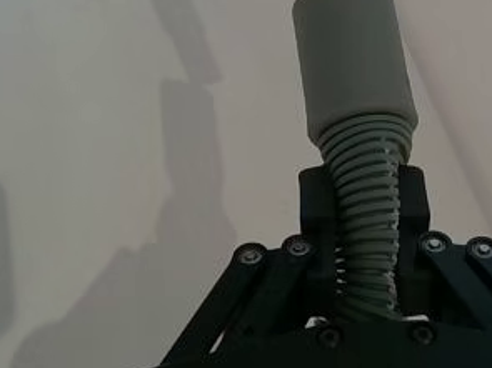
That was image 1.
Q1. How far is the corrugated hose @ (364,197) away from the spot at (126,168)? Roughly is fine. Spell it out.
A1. One hundred seventeen millimetres

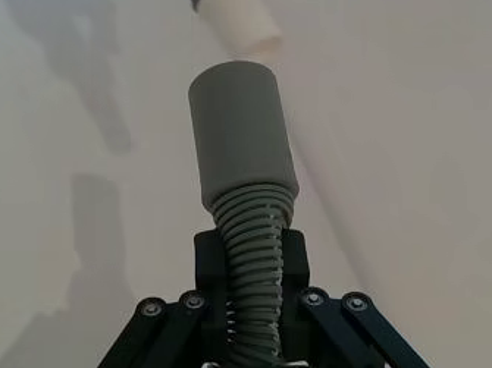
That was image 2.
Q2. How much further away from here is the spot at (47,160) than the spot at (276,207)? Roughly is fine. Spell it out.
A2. One hundred twenty-two millimetres

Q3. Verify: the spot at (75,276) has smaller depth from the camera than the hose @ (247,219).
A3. No

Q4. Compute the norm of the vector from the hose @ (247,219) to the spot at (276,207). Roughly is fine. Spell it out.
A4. Nine millimetres

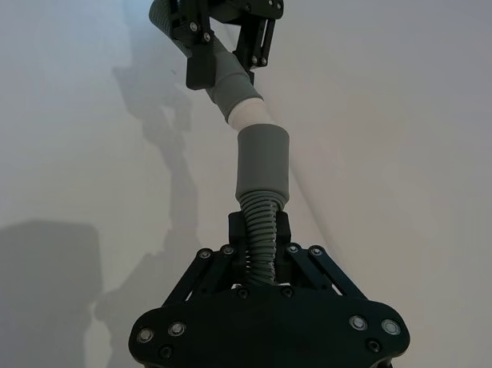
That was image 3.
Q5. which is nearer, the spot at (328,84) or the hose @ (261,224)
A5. The hose @ (261,224)

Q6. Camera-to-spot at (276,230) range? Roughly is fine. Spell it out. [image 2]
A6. One hundred fifty-nine millimetres

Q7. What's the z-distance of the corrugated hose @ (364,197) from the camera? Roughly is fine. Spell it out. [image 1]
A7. One hundred fifty-nine millimetres

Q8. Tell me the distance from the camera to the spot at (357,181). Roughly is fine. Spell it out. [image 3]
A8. Four hundred eighty-one millimetres

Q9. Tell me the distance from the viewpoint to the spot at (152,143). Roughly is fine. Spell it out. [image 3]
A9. Two hundred ninety-two millimetres

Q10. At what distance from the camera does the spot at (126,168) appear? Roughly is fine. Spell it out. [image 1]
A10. Two hundred fifty-one millimetres

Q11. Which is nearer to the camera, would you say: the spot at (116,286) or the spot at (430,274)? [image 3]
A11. The spot at (116,286)

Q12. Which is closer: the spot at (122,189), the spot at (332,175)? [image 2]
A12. The spot at (122,189)

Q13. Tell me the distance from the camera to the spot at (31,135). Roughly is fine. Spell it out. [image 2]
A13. Two hundred eighty-five millimetres

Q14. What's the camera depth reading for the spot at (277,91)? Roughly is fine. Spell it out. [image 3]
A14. Five hundred sixty-one millimetres

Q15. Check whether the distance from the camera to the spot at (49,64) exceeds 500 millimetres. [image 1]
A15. No

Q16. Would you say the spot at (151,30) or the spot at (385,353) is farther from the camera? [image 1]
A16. The spot at (151,30)

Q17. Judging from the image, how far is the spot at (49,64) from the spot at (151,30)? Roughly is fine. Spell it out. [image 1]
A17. Fifty-five millimetres

